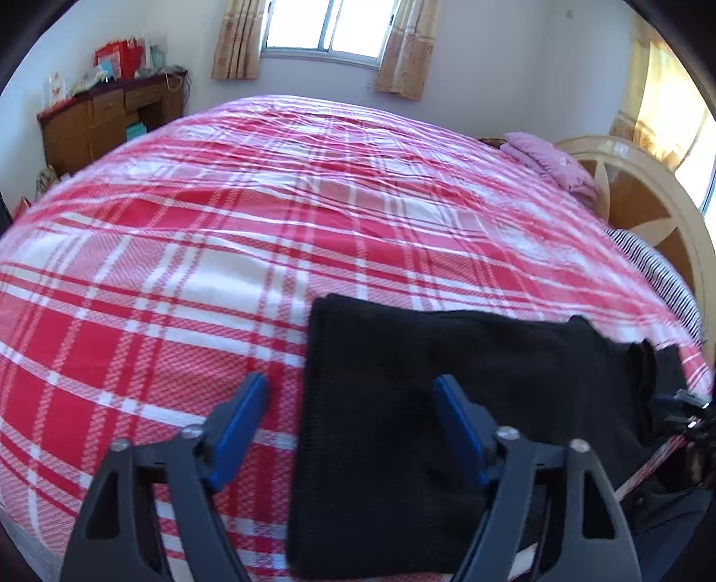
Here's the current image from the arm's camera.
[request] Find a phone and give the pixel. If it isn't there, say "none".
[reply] none
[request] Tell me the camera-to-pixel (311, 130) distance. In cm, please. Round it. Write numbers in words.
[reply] forty-seven centimetres
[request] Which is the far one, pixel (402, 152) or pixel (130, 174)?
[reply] pixel (402, 152)
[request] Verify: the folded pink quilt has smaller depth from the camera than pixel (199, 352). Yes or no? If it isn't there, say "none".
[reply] no
